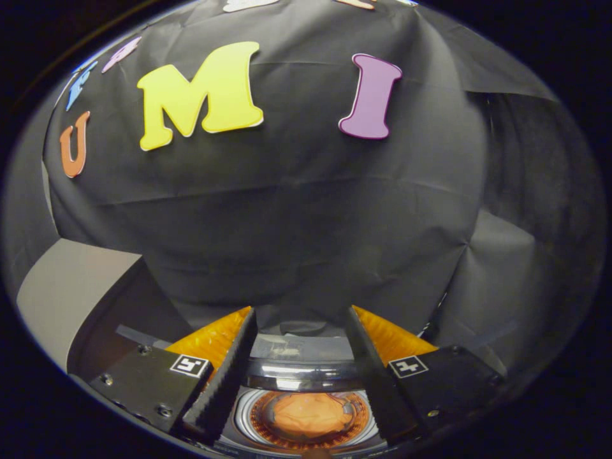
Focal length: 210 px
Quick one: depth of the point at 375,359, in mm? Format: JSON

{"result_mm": 74}

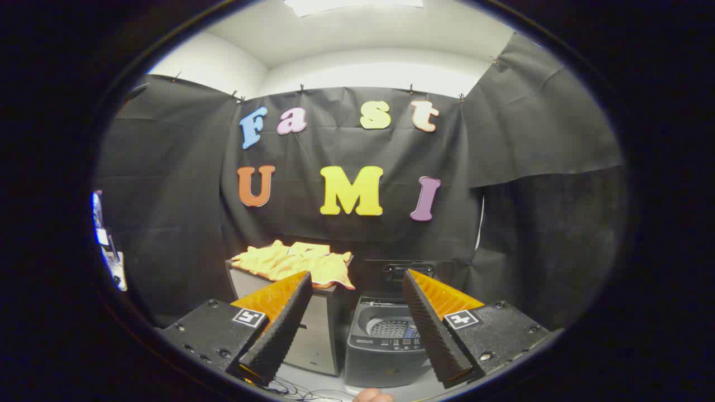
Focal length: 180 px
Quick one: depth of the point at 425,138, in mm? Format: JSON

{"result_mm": 979}

